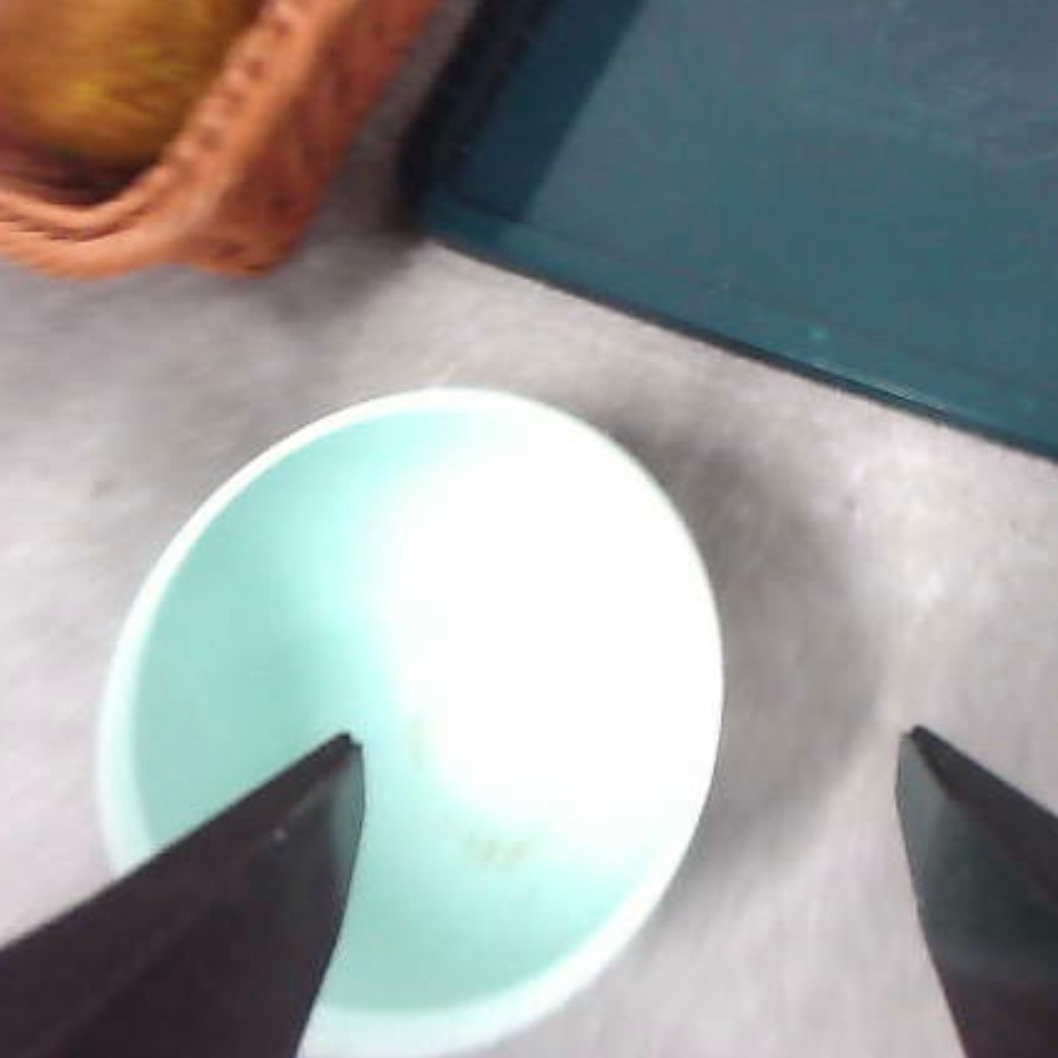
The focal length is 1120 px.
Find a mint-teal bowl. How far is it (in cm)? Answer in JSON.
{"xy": [407, 702], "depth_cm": 26.3}
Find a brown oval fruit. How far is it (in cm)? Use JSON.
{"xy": [121, 18], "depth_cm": 30.2}
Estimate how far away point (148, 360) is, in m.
0.312
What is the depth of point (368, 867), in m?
0.243
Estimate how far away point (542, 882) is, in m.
0.242
